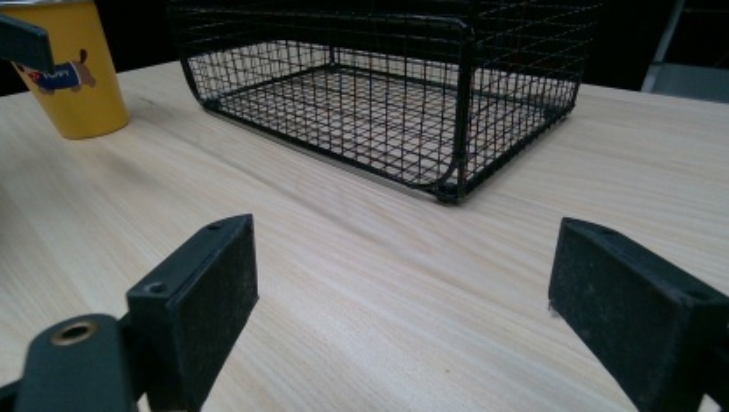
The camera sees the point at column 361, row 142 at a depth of 32.3cm.
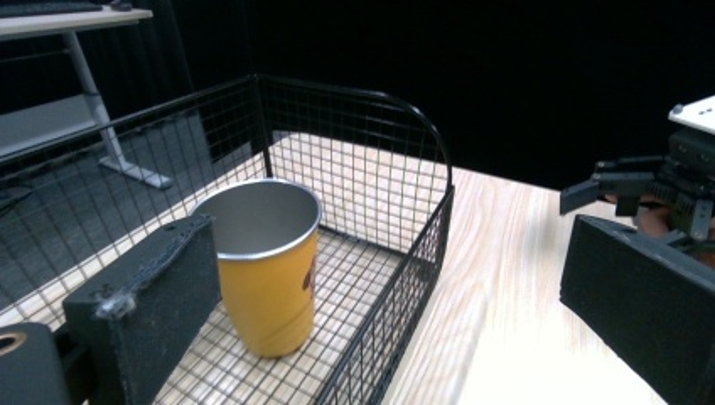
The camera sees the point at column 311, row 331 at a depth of 29.7cm.
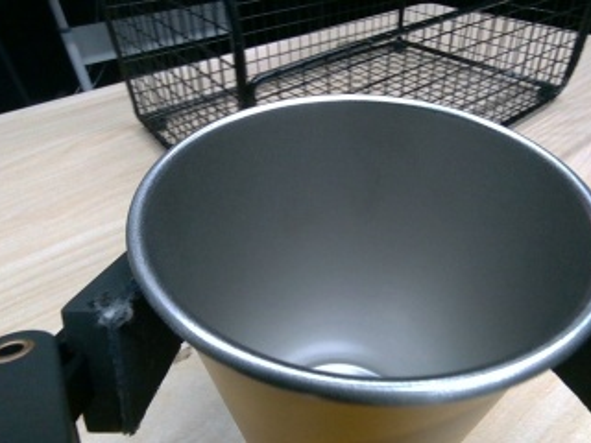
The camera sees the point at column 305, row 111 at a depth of 8.8cm.
